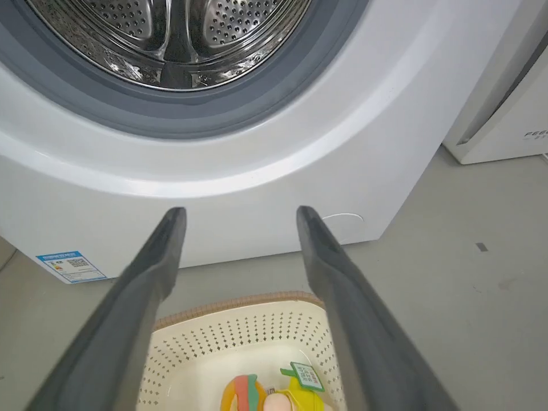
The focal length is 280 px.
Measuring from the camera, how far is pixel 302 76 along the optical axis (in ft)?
0.93

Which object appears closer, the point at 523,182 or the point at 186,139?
the point at 186,139

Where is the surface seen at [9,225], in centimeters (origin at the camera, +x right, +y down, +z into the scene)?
(-35.4, 2.7, 33.5)

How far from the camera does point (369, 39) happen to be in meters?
0.27

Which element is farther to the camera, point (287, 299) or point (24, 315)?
point (24, 315)

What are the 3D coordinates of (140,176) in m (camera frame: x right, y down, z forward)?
(-0.171, -0.037, 0.342)

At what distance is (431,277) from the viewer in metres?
0.56

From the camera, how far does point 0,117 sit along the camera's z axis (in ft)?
0.80

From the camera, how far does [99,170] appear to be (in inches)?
12.58

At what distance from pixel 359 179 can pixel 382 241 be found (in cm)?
25.1

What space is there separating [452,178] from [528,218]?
0.563 ft

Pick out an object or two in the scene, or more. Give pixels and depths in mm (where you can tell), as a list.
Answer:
- plush toy (275, 398)
- basket (232, 337): 404 mm

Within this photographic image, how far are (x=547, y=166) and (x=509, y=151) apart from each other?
134mm

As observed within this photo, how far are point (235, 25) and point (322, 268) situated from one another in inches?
25.88

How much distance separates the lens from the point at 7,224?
334mm

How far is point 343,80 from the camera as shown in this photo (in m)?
0.30

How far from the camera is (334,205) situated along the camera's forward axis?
44.6cm

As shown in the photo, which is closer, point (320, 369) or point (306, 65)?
point (306, 65)
